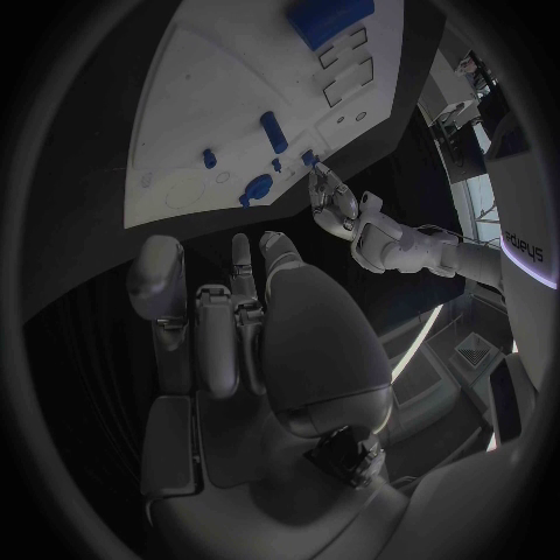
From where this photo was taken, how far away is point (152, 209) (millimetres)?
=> 173
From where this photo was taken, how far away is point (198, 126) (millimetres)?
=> 105
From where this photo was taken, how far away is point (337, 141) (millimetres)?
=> 275
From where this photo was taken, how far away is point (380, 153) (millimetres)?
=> 474
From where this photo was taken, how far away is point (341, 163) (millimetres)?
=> 418
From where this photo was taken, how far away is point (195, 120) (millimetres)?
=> 98
